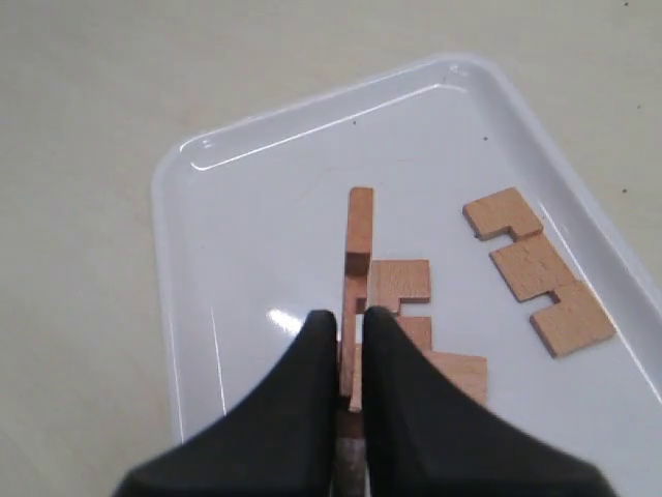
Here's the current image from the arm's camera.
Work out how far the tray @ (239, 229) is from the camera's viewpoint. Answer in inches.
Depth: 10.1 inches.
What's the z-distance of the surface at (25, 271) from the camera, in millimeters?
266 millimeters or so.
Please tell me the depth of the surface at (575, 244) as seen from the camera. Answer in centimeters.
Around 22.0 centimeters.
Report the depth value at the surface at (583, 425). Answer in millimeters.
184 millimeters.
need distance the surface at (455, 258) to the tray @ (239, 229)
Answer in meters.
The distance is about 0.106 meters.
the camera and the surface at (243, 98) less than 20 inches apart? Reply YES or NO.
YES.
